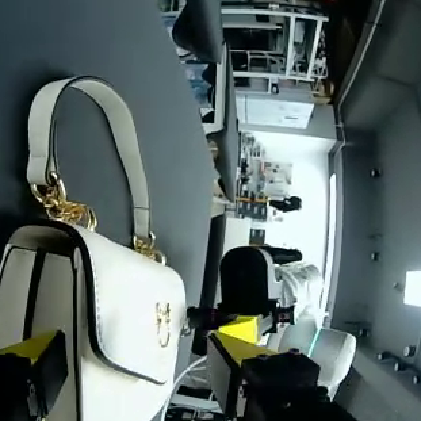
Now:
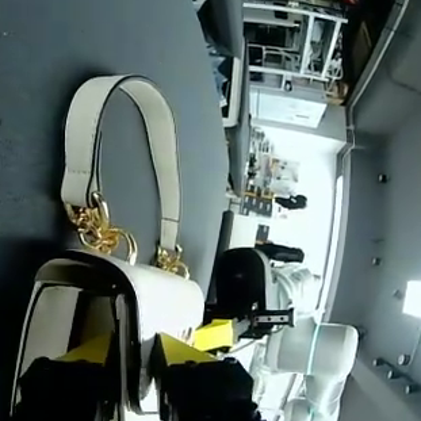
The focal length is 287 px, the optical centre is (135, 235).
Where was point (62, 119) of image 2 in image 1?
[26, 114]
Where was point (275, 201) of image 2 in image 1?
[269, 204]
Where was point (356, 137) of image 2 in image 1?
[346, 134]
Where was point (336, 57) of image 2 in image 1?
[320, 56]
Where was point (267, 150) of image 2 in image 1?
[258, 155]
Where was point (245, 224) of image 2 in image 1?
[238, 227]
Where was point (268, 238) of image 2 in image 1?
[265, 242]
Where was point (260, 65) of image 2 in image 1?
[246, 70]
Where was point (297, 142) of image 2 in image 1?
[287, 144]
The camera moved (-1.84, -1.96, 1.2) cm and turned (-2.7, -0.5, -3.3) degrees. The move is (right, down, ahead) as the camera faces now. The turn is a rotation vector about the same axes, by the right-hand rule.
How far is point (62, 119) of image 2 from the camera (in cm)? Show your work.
In image 1: (26, 114)
Lens distortion: too large to triangulate
Depth ≈ 11.1 cm
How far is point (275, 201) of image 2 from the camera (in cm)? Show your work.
In image 1: (269, 204)
Lens distortion: too large to triangulate
Depth ≈ 464.6 cm
